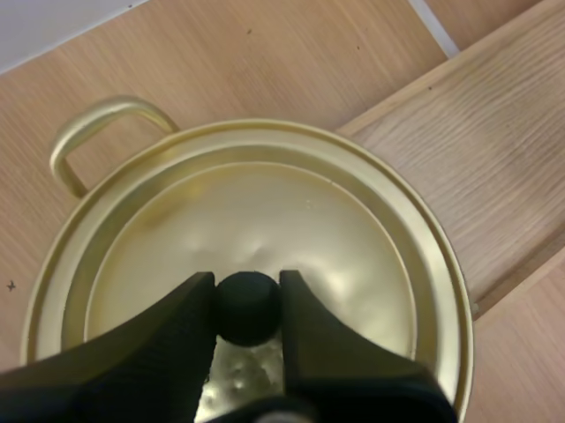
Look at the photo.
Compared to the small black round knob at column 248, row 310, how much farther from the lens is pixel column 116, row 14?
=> 0.113 meters
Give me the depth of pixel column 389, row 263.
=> 0.167 meters
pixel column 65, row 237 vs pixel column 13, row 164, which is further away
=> pixel column 13, row 164
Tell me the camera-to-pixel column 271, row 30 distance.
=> 0.247 meters
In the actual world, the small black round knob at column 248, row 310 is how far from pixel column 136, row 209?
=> 0.075 meters
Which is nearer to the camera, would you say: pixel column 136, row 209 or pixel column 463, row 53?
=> pixel column 136, row 209
